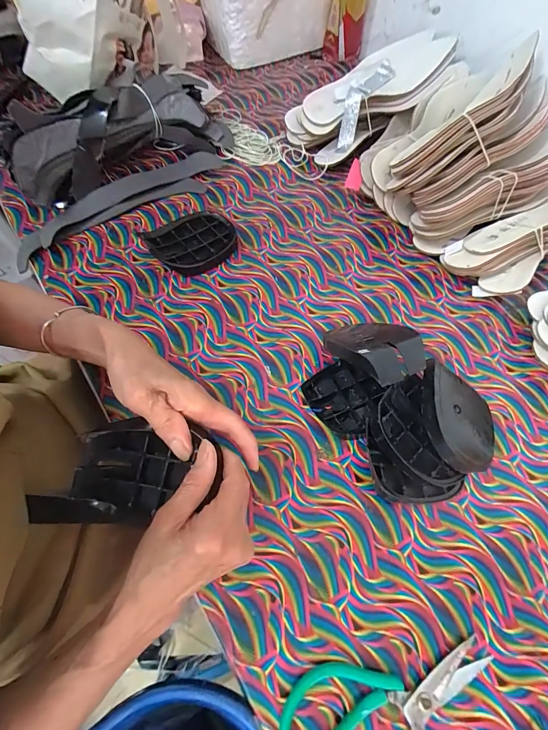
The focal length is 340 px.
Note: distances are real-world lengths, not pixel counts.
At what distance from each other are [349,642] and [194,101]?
2.407ft

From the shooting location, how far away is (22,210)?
1.701 ft

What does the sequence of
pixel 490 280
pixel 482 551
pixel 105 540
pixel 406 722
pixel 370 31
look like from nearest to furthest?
1. pixel 406 722
2. pixel 482 551
3. pixel 105 540
4. pixel 490 280
5. pixel 370 31

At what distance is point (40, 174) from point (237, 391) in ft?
1.418

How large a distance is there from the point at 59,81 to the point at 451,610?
35.65 inches

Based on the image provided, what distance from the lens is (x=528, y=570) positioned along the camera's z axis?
338 mm

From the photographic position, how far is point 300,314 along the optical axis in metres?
0.455

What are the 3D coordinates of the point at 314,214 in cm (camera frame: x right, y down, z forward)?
(6.3, -23.4, 53.4)

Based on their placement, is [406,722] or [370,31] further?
[370,31]

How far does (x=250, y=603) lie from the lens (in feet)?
1.045

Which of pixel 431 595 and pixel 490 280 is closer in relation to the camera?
pixel 431 595

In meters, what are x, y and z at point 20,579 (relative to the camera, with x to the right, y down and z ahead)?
(-0.255, 0.216, 0.345)

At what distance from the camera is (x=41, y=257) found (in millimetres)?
478

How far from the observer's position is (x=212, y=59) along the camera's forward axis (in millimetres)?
719

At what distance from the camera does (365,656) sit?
304mm

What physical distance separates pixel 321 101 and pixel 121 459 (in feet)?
2.014

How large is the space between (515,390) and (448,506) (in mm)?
173

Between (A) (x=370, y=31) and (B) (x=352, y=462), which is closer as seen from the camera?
(B) (x=352, y=462)

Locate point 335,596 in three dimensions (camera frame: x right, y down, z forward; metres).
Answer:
(0.057, 0.217, 0.322)

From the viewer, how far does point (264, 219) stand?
1.717 ft

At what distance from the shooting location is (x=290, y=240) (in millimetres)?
507

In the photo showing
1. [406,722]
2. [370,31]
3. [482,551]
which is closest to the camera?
[406,722]

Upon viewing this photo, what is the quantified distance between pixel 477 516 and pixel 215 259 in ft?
1.432
